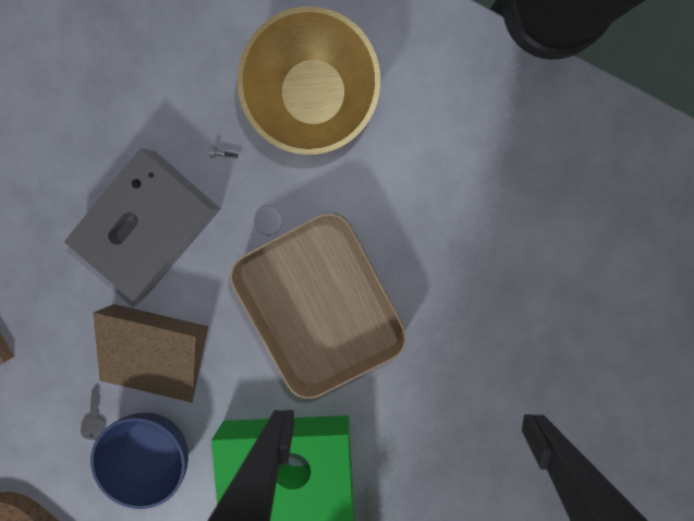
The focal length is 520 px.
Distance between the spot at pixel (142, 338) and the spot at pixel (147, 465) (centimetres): 13.5
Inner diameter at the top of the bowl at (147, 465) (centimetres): 7.9
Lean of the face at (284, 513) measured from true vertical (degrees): 90
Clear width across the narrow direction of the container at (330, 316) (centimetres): 11.0
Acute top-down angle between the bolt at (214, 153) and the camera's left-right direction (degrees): 11
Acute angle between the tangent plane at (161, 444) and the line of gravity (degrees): 90
